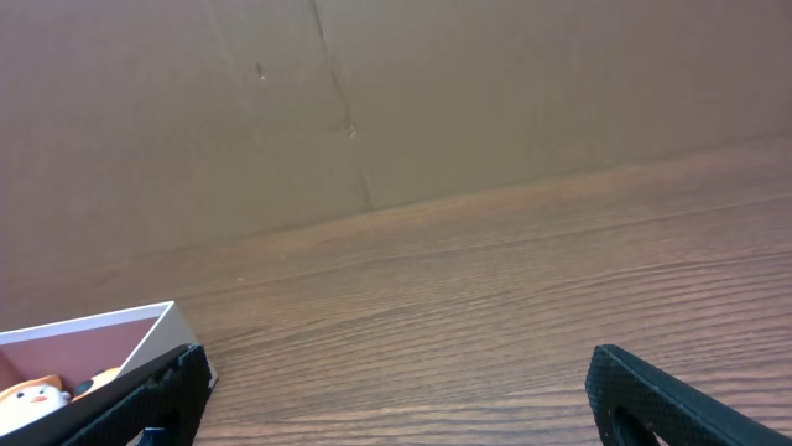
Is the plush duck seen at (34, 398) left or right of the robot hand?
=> My answer: left.
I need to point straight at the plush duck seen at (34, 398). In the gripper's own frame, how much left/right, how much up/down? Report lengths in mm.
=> The alignment correction needed for the plush duck seen at (34, 398) in the tool frame is 310 millimetres left and 210 millimetres down.
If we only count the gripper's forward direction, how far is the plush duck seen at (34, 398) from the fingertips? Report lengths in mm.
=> The plush duck seen at (34, 398) is 175 millimetres ahead.
